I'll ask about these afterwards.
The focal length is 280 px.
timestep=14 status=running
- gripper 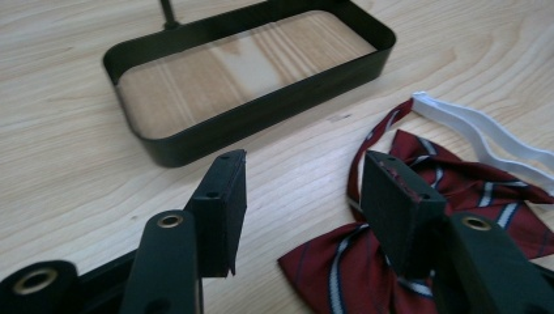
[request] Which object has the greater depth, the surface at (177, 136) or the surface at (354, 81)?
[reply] surface at (354, 81)
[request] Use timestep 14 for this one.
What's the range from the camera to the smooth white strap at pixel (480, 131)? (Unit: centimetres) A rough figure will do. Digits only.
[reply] 20
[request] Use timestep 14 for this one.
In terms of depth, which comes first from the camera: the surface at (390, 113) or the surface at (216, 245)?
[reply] surface at (216, 245)
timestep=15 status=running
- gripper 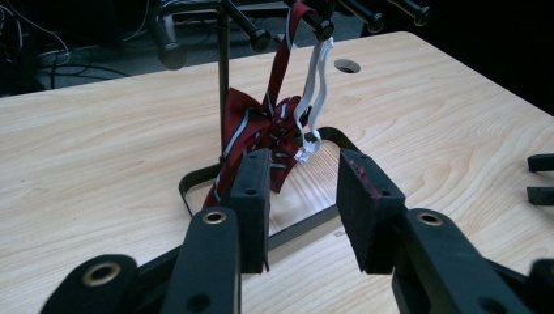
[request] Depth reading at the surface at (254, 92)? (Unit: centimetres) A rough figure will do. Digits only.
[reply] 43
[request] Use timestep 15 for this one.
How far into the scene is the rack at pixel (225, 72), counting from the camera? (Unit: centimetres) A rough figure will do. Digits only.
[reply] 22
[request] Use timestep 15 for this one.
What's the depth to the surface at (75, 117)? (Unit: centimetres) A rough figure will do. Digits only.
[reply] 36
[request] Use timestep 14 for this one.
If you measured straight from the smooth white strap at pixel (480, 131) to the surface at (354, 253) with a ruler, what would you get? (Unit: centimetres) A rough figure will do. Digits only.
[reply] 14
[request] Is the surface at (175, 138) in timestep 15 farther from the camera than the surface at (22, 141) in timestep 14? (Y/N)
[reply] Y
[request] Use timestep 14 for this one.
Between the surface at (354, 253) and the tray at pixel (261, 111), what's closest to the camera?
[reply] surface at (354, 253)
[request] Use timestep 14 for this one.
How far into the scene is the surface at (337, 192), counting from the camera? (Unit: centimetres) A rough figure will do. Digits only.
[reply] 17
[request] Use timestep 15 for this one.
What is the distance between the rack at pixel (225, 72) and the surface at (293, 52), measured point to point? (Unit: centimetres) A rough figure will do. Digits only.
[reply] 35
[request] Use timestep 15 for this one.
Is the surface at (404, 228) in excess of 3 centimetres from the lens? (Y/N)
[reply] Y
